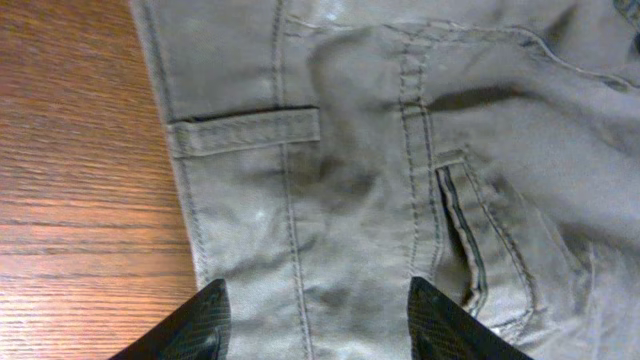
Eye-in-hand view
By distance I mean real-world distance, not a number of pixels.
Point (269,270) and point (604,67) are eight inches apart.
In the real scene, point (205,297) and point (414,72) are separated by five inches, point to point.
Point (176,303) is at a depth of six inches.
The camera's distance to point (604,67) comes out to seven inches.
